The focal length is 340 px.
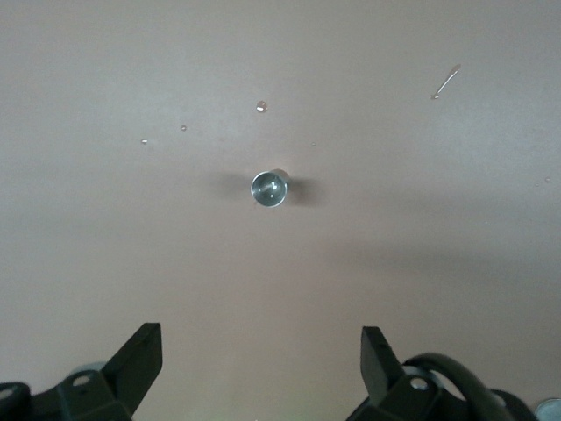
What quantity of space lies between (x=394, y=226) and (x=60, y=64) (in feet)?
2.037

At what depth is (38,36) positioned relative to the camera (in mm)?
554

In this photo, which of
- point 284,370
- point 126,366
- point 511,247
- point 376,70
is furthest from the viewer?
point 284,370

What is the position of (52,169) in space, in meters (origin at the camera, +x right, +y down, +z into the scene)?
(-0.408, -0.079, 0.595)

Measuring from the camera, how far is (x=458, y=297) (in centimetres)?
58.6

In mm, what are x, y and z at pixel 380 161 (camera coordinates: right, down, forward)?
(159, -86, 552)

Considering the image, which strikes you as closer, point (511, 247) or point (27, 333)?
point (511, 247)

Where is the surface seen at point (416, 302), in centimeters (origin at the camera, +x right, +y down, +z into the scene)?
(23.4, 15.4, 59.3)

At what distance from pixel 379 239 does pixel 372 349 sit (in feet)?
1.529

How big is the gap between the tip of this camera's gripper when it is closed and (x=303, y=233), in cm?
42.3

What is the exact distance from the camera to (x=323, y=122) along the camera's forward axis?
547mm

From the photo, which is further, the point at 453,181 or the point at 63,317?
the point at 63,317

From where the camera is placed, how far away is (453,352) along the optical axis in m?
0.606

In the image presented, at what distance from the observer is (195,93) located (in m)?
0.553

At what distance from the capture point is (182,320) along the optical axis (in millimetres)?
632

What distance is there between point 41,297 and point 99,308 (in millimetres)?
116

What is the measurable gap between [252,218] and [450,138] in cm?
34.8

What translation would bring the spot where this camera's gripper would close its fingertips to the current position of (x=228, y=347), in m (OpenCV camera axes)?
(-0.093, 0.188, 0.472)

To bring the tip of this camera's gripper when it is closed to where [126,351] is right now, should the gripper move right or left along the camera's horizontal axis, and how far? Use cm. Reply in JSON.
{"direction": "left", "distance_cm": 4.7}

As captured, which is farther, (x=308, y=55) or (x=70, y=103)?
(x=70, y=103)

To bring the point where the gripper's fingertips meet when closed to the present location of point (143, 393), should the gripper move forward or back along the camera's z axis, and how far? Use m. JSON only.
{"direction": "back", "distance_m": 0.033}

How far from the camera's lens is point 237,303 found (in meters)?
0.617

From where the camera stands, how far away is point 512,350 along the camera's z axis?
59.7 cm

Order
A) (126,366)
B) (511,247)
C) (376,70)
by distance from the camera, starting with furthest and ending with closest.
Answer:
1. (511,247)
2. (376,70)
3. (126,366)

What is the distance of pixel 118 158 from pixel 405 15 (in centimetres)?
51.6

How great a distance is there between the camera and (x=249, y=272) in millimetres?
604

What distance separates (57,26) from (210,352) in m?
0.618
